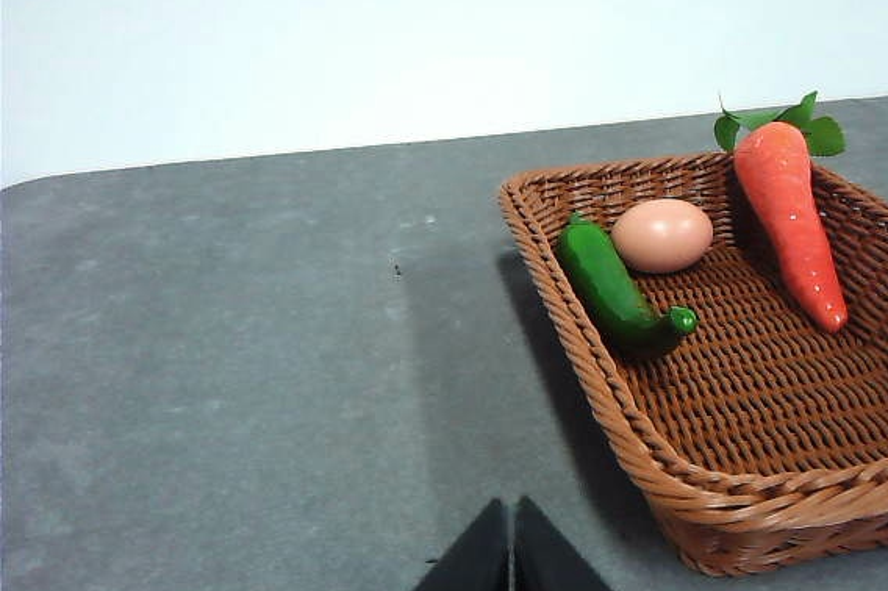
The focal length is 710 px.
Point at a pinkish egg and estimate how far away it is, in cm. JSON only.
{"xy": [662, 235], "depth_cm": 40.5}
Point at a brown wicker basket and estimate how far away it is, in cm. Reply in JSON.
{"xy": [779, 443], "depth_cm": 30.2}
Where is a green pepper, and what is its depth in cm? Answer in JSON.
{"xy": [648, 333], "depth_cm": 33.1}
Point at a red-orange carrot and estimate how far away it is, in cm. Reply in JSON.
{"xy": [773, 157], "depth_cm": 40.6}
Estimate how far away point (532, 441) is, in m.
0.325
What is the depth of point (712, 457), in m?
0.298
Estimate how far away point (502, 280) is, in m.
0.460
